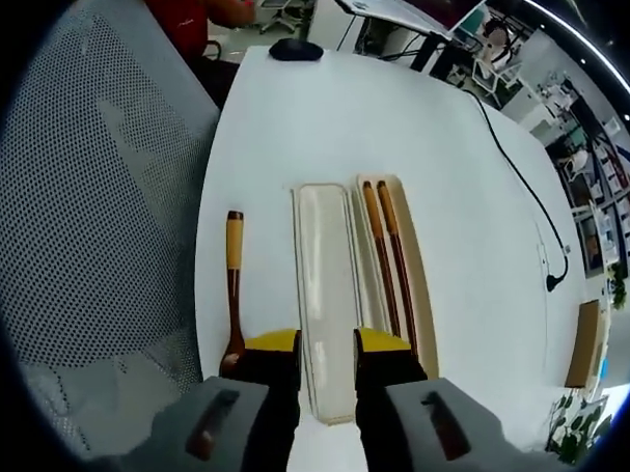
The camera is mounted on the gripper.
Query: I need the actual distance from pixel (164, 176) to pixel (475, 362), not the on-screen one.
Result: Approximately 16.4 in.
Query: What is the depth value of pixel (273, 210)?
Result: Approximately 8.4 in.
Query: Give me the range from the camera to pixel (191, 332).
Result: Approximately 7.1 in.
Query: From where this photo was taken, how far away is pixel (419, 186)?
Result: Approximately 9.9 in.
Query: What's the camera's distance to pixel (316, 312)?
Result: Approximately 7.3 in.
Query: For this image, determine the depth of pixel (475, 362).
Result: Approximately 7.4 in.
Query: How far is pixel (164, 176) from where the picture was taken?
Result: Approximately 7.0 in.
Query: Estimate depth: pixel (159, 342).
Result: Approximately 5.9 in.
